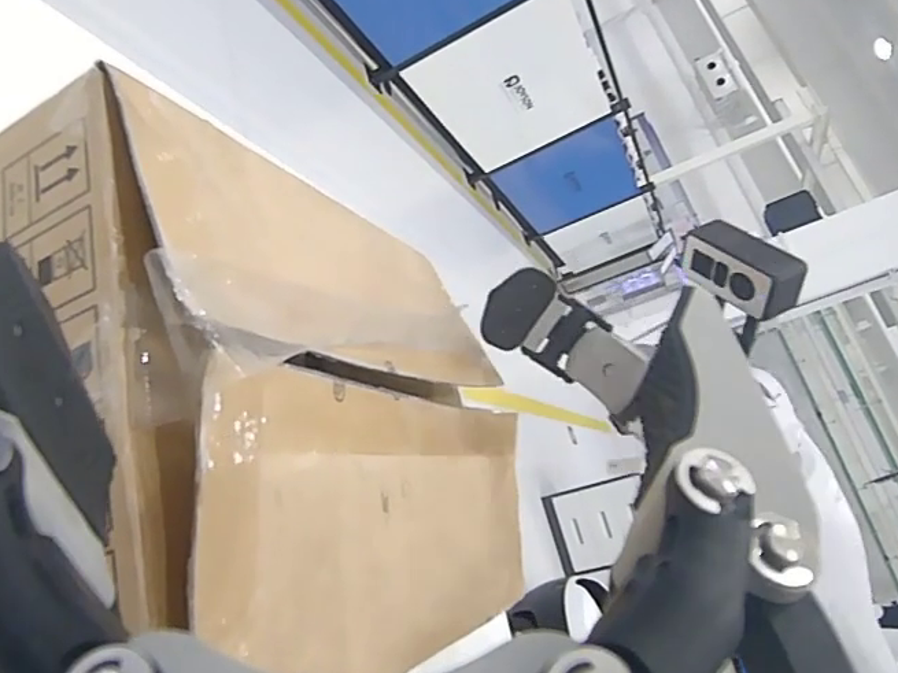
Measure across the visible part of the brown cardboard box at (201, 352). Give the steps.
Physical span ≈ 29.7 cm
Edges: (11, 127), (446, 643)
Span in pixels = √((446 − 11)² + (643 − 127)²) = 675 px
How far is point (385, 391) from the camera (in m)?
0.310
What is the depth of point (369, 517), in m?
0.271
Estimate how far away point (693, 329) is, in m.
0.105
